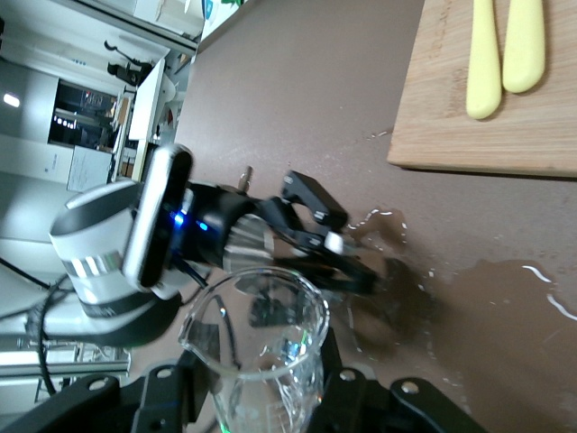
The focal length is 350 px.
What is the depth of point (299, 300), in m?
0.147
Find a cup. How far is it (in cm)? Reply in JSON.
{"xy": [257, 325], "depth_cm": 15.1}
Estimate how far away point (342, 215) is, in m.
0.211
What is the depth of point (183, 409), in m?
0.098
